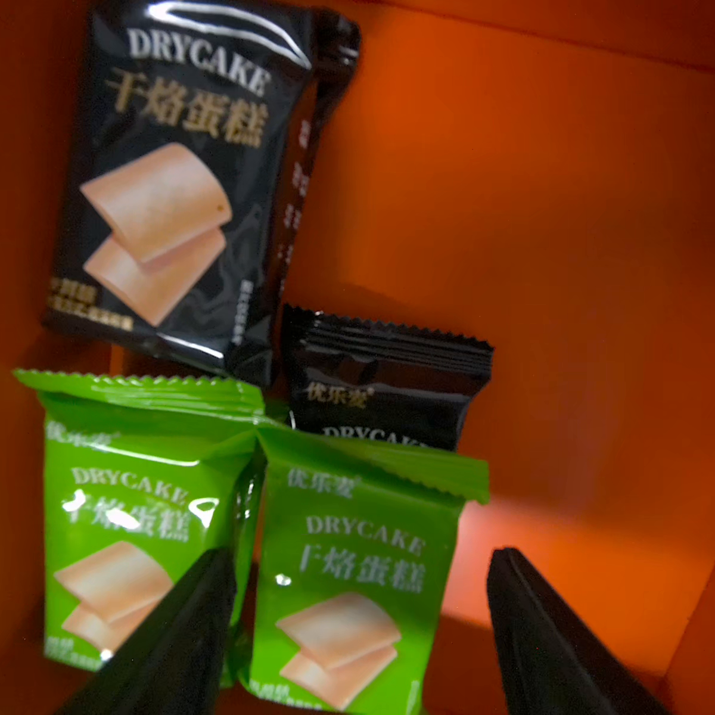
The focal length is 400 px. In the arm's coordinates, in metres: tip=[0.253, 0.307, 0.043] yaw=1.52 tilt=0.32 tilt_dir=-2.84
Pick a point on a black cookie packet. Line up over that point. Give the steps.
Black cookie packet: at (381, 381)
Spot straight below the gripper: (346, 574)
Offset right in the image ≈ 0.008 m
Offset up in the image ≈ 0.042 m
Image right, in the arm's axes = (cos(yaw), sin(yaw)) = (cos(1.52), sin(1.52)) = (0.051, 0.999)
Image up, in the arm's axes = (-sin(yaw), cos(yaw)) = (-0.999, 0.051)
Move = offset right × image right + offset up × image up = 0.008 × (0.051, 0.999) + 0.042 × (-0.999, 0.051) = (-0.042, 0.010) m
Target = tip + move = (0.253, 0.307) + (-0.042, 0.010) = (0.211, 0.317) m
Length of the move = √((-0.042)² + 0.010²) = 0.043 m
Already lined up (within 0.02 m)? 0.043 ≥ 0.02, so no
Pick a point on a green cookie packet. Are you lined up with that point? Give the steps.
Green cookie packet: at (364, 502)
Spot straight below the gripper: (346, 574)
Offset right in the image ≈ 0.005 m
Offset up in the image ≈ 0.018 m
Image right, in the arm's axes = (cos(yaw), sin(yaw)) = (cos(1.52), sin(1.52)) = (0.051, 0.999)
Image up, in the arm's axes = (-sin(yaw), cos(yaw)) = (-0.999, 0.051)
Move = offset right × image right + offset up × image up = 0.005 × (0.051, 0.999) + 0.018 × (-0.999, 0.051) = (-0.018, 0.006) m
Target = tip + move = (0.253, 0.307) + (-0.018, 0.006) = (0.235, 0.313) m
Length of the move = √((-0.018)² + 0.006²) = 0.019 m
Lined up (within 0.02 m)? 0.019 < 0.02, so yes
